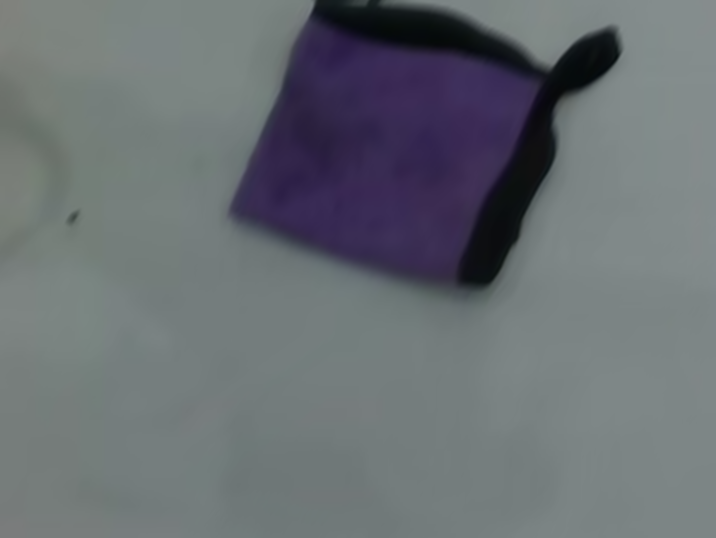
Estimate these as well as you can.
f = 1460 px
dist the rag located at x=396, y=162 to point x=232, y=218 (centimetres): 7
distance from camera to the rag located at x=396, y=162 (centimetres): 59
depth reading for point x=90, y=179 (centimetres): 60
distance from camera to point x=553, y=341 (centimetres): 55
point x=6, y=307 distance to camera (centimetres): 57
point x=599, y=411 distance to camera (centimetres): 53
